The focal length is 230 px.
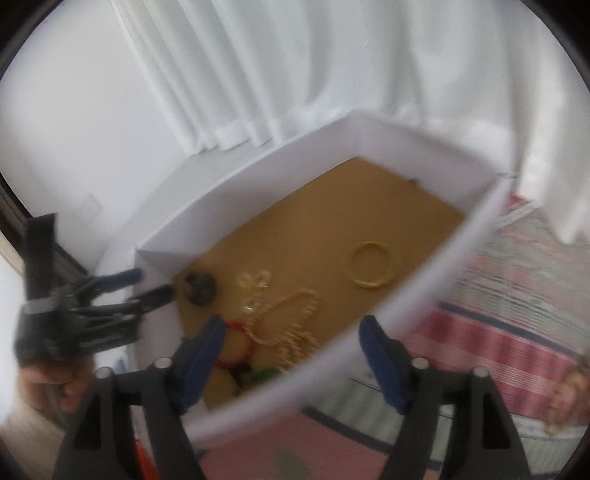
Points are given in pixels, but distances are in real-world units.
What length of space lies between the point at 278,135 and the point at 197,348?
57.0cm

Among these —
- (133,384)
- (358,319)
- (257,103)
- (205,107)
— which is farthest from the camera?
(205,107)

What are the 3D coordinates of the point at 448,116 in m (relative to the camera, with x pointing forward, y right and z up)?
(0.257, 0.263, 0.231)

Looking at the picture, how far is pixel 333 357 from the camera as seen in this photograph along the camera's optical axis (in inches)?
5.04

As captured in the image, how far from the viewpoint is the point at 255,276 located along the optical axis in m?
0.309

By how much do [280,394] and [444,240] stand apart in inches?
10.23

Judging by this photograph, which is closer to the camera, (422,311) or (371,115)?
(422,311)

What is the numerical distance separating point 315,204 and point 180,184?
1.756 ft

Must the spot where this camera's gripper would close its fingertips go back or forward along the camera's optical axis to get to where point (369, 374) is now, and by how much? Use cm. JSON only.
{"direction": "forward", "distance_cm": 6.5}

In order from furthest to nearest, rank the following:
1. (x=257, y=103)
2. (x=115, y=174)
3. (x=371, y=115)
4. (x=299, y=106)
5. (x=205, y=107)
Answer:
(x=115, y=174), (x=205, y=107), (x=257, y=103), (x=299, y=106), (x=371, y=115)

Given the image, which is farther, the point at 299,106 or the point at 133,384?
the point at 299,106

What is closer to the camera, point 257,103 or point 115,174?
point 257,103

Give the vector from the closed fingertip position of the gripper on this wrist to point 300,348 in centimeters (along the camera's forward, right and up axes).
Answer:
(10.2, 0.9, -6.5)

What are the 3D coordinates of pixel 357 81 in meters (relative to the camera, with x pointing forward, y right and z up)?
(0.313, 0.121, 0.318)

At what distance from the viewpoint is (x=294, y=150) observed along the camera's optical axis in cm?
35.1

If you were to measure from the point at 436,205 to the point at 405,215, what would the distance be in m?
0.055

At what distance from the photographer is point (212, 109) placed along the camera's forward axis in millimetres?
584

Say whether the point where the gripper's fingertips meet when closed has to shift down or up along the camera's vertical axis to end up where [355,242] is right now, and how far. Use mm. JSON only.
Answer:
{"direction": "up", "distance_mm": 53}

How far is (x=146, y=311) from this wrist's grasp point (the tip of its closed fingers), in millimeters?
127

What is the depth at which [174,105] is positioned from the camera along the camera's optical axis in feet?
2.046

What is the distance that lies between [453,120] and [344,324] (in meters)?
0.372

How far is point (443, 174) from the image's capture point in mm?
257

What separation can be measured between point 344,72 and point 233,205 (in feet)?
1.082

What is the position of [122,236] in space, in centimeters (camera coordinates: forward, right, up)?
(63.8, -59.8, 6.4)

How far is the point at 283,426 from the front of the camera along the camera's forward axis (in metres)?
0.185

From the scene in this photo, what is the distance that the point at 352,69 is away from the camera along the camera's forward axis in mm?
299

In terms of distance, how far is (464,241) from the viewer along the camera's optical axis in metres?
0.138
